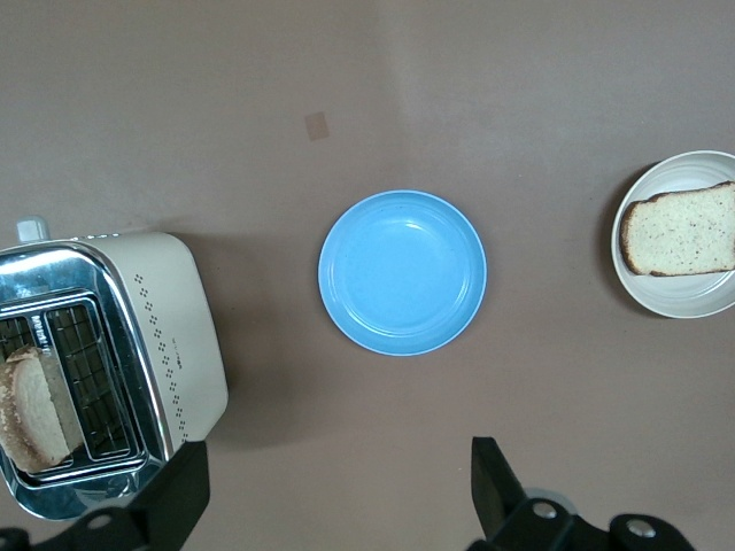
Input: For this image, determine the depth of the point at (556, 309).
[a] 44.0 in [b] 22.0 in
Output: [b]
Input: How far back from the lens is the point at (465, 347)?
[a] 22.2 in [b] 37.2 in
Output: [a]
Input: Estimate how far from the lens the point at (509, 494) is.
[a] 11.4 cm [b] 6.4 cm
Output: [a]
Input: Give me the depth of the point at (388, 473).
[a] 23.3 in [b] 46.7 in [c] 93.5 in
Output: [a]
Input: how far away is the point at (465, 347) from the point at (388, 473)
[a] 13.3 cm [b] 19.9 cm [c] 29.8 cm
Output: [b]
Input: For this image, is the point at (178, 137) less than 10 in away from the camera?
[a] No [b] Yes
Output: [a]
